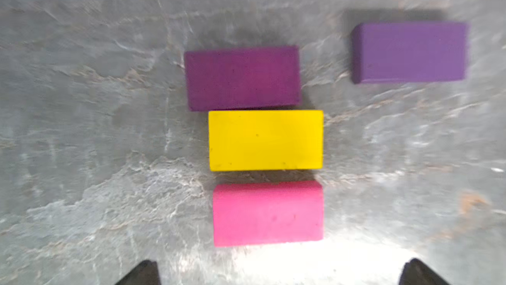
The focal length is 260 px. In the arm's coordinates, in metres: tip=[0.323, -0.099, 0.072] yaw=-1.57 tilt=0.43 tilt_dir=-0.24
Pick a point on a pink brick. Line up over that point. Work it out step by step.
Pink brick: at (268, 213)
Going straight down, the gripper lands at: (269, 221)
Offset right in the picture ≈ -0.001 m
Offset up in the picture ≈ 0.003 m
Picture right, in the arm's axes = (cos(yaw), sin(yaw)) = (cos(-1.57), sin(-1.57)) = (0.001, -1.000)
Picture up, in the arm's axes = (-sin(yaw), cos(yaw)) = (1.000, 0.001)
Move = offset right × picture right + offset up × picture up = -0.001 × (0.001, -1.000) + 0.003 × (1.000, 0.001) = (0.003, 0.001) m
Goal = tip + move = (0.323, -0.099) + (0.003, 0.001) = (0.326, -0.098) m
Length of the move = √(0.003² + 0.001²) = 0.003 m
Lined up before moving (within 0.02 m)? 0.003 < 0.02, so yes
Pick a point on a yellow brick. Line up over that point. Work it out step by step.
Yellow brick: at (265, 139)
Going straight down, the gripper lands at: (269, 221)
Offset right in the picture ≈ -0.002 m
Offset up in the picture ≈ 0.041 m
Picture right, in the arm's axes = (cos(yaw), sin(yaw)) = (cos(-1.57), sin(-1.57)) = (0.001, -1.000)
Picture up, in the arm's axes = (-sin(yaw), cos(yaw)) = (1.000, 0.001)
Move = offset right × picture right + offset up × picture up = -0.002 × (0.001, -1.000) + 0.041 × (1.000, 0.001) = (0.041, 0.002) m
Goal = tip + move = (0.323, -0.099) + (0.041, 0.002) = (0.364, -0.097) m
Length of the move = √(0.041² + 0.002²) = 0.041 m
Lined up before moving (within 0.02 m)? 0.041 ≥ 0.02, so no
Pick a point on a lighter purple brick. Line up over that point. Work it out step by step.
Lighter purple brick: at (409, 52)
Going straight down, the gripper lands at: (269, 221)
Offset right in the picture ≈ 0.073 m
Offset up in the picture ≈ 0.083 m
Picture right, in the arm's axes = (cos(yaw), sin(yaw)) = (cos(-1.57), sin(-1.57)) = (0.001, -1.000)
Picture up, in the arm's axes = (-sin(yaw), cos(yaw)) = (1.000, 0.001)
Move = offset right × picture right + offset up × picture up = 0.073 × (0.001, -1.000) + 0.083 × (1.000, 0.001) = (0.083, -0.073) m
Goal = tip + move = (0.323, -0.099) + (0.083, -0.073) = (0.406, -0.172) m
Length of the move = √(0.083² + (-0.073)²) = 0.111 m
Lined up before moving (within 0.02 m)? 0.111 ≥ 0.02, so no
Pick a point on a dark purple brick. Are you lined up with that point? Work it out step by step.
Dark purple brick: at (243, 78)
Going straight down, the gripper lands at: (269, 221)
Offset right in the picture ≈ -0.013 m
Offset up in the picture ≈ 0.070 m
Picture right, in the arm's axes = (cos(yaw), sin(yaw)) = (cos(-1.57), sin(-1.57)) = (0.001, -1.000)
Picture up, in the arm's axes = (-sin(yaw), cos(yaw)) = (1.000, 0.001)
Move = offset right × picture right + offset up × picture up = -0.013 × (0.001, -1.000) + 0.070 × (1.000, 0.001) = (0.070, 0.013) m
Goal = tip + move = (0.323, -0.099) + (0.070, 0.013) = (0.393, -0.086) m
Length of the move = √(0.070² + 0.013²) = 0.071 m
Lined up (within 0.02 m)? 0.071 ≥ 0.02, so no
